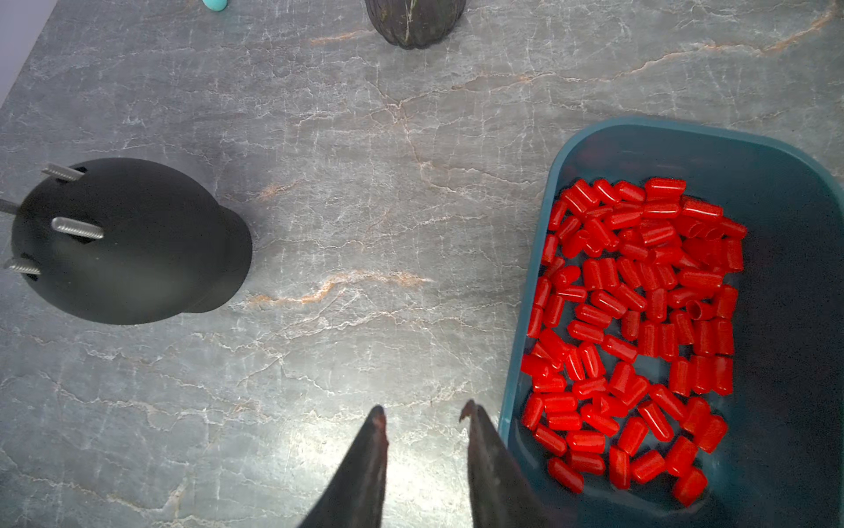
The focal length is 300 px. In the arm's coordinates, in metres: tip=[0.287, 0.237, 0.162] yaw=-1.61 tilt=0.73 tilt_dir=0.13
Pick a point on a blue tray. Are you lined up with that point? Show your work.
Blue tray: at (772, 470)
Spot straight below the gripper: (452, 373)
Error right in the image ≈ 0.187 m
Error up in the image ≈ -0.042 m
Image right, in the arm's axes = (cos(yaw), sin(yaw)) = (cos(-1.61), sin(-1.61)) = (-0.039, -0.999)
Image up, in the arm's axes = (-sin(yaw), cos(yaw)) = (0.999, -0.039)
Move = error right × image right + error up × image up = 0.187 × (-0.039, -0.999) + (-0.042) × (0.999, -0.039) = (-0.049, -0.185) m
Target = tip + move = (0.287, 0.237) + (-0.049, -0.185) = (0.238, 0.052) m
Distance to move = √((-0.049)² + (-0.185)²) = 0.191 m
Lined up (within 0.02 m)? 0.191 ≥ 0.02, so no
